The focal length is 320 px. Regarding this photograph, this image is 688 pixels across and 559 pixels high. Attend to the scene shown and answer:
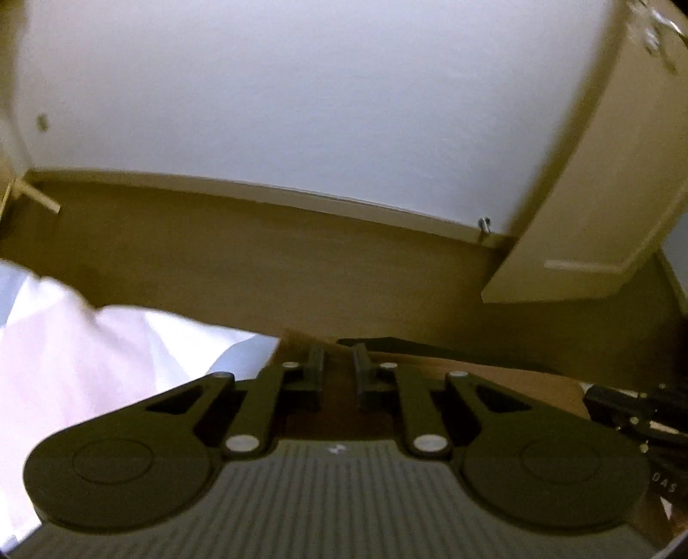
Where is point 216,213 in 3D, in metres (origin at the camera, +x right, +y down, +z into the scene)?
(-0.462, -0.239, 1.139)

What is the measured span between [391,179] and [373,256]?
0.28 meters

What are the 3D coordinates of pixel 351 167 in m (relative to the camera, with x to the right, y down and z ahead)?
(0.042, -0.374, 1.061)

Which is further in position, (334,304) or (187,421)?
(334,304)

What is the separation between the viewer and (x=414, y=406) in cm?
7.7

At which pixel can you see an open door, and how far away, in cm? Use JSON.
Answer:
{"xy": [602, 193], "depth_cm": 69.1}

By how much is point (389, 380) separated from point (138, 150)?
132.2 centimetres

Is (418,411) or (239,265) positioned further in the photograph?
(239,265)

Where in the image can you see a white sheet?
(86,352)

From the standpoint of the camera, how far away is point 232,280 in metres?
1.00

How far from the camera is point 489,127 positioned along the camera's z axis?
0.88 metres

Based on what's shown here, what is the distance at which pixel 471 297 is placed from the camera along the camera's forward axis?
3.598 ft

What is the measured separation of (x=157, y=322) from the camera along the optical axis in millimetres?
174

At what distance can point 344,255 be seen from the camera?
1.12m

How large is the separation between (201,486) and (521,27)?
105.9 centimetres

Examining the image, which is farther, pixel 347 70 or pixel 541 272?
pixel 541 272

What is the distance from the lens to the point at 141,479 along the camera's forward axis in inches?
1.69

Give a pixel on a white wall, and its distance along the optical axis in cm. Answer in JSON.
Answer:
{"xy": [300, 107], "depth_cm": 89.5}

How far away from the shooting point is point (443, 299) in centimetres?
107.8

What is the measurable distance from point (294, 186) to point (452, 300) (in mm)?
696
